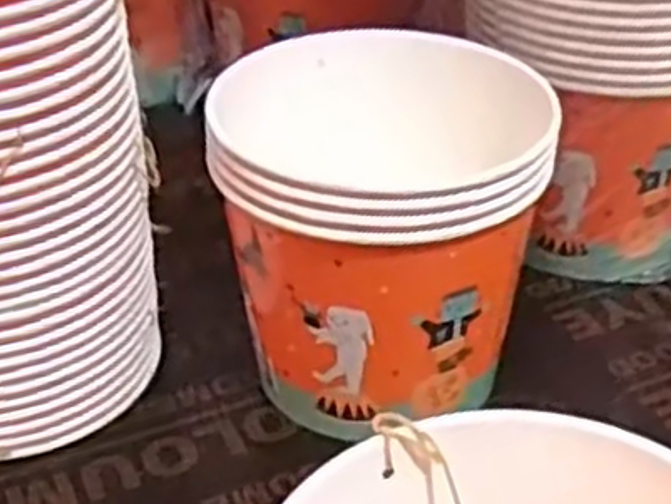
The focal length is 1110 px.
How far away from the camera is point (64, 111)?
1.644 feet

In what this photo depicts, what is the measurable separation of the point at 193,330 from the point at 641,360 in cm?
25.4

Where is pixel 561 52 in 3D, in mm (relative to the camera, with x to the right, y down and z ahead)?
(121, -105, 587)

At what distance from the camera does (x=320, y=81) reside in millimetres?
540

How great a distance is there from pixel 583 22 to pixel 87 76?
251 millimetres

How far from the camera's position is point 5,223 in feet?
1.627

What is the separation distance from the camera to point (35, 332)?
541mm

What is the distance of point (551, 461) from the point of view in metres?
0.368

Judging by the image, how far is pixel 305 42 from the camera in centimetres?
57.1

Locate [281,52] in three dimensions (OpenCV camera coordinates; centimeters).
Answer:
(-2.6, -10.0, 56.5)

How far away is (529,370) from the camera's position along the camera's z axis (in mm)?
600

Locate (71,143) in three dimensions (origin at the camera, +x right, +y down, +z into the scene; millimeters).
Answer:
(-119, -49, 512)

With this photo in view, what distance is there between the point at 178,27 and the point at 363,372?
0.405 metres

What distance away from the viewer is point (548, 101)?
0.522 m

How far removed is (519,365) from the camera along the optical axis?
603 millimetres
